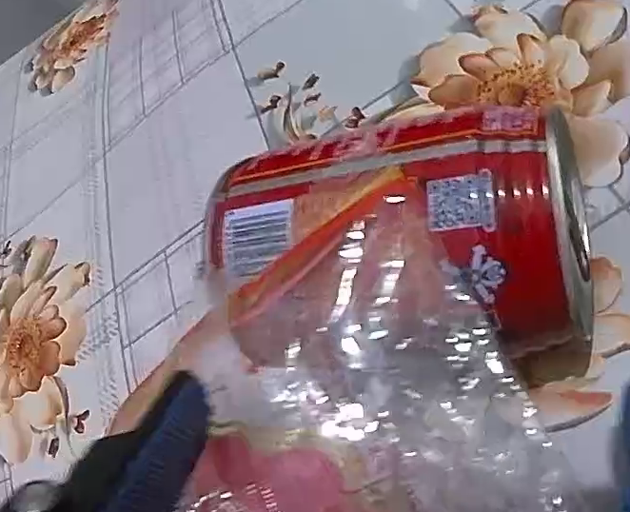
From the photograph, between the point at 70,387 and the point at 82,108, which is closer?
the point at 70,387

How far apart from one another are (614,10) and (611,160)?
0.225 feet

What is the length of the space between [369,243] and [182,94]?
0.717 feet

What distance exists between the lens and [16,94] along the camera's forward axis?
17.43 inches

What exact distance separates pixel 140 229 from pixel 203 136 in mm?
55

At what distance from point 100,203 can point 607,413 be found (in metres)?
0.268

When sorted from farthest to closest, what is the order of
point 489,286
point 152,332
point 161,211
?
1. point 161,211
2. point 152,332
3. point 489,286

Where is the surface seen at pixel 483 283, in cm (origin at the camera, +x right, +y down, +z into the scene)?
(3.5, 0.6, 12.0)

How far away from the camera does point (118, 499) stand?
0.259ft

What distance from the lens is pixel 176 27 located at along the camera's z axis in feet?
1.155

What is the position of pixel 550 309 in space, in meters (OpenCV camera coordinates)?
(0.050, 0.012, 0.118)

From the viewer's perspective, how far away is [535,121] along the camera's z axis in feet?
0.386

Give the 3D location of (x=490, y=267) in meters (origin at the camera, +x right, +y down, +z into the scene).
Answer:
(0.037, 0.003, 0.119)

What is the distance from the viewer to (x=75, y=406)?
0.253 metres

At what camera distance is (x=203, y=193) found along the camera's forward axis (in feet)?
0.859

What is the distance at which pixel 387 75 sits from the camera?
0.232 meters

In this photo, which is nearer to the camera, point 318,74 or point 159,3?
point 318,74

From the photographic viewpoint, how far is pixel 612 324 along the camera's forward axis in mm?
148

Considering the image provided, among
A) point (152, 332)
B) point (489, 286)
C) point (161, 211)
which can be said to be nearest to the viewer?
point (489, 286)

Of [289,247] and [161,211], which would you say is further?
[161,211]

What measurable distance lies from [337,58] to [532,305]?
0.172 metres

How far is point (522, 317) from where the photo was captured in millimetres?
121

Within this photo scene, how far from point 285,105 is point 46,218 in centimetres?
17.7
